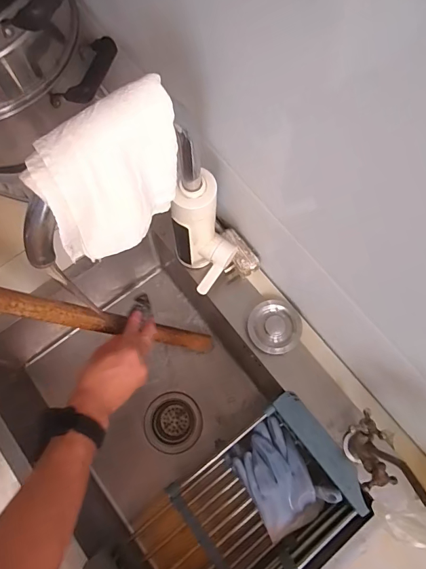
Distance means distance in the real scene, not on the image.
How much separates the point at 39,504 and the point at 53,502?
0.043 feet

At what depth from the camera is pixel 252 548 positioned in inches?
23.08

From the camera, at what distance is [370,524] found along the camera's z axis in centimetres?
52.8

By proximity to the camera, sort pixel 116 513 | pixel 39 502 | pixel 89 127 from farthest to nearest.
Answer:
pixel 116 513
pixel 39 502
pixel 89 127

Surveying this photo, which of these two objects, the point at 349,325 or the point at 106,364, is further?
the point at 349,325

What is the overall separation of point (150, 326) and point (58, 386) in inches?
11.48

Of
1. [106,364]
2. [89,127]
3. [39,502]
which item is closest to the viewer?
[89,127]

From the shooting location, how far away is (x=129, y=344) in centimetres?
54.5

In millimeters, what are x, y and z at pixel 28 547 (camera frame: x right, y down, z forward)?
(-175, 249, 362)

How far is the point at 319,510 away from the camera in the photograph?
599mm

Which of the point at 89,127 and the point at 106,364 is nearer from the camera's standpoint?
the point at 89,127

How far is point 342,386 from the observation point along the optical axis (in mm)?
596

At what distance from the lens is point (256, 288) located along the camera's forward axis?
628 millimetres

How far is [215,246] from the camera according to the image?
1.854 feet

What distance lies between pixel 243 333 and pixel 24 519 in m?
0.372

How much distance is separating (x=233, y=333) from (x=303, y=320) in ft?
0.643

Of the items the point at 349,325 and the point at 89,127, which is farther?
the point at 349,325

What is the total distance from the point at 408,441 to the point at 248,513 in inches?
10.58

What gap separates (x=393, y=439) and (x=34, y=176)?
578 mm

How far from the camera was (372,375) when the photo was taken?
549 millimetres

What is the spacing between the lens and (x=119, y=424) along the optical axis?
0.737 metres

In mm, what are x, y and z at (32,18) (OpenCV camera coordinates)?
(-172, -254, 366)

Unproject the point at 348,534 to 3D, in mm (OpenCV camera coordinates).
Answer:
(188, 347, 532)
